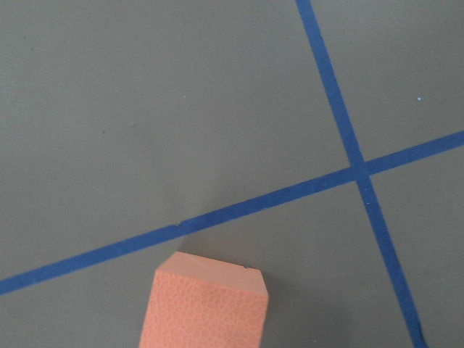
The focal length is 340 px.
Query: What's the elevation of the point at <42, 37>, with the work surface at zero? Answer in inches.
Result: about 0.0 in
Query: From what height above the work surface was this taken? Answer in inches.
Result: about 9.3 in
